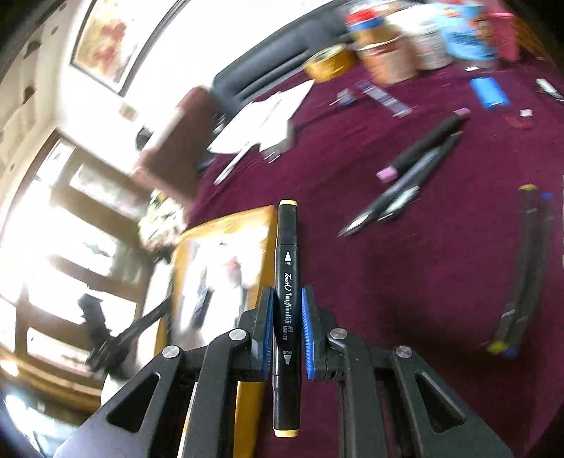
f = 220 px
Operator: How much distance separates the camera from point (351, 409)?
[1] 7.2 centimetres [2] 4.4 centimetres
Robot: [2] 4.4 centimetres
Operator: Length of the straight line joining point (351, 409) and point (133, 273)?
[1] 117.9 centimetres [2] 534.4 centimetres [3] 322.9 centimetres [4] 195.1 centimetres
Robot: [3] 322.9 centimetres
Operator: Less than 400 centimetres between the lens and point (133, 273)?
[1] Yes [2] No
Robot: [1] Yes
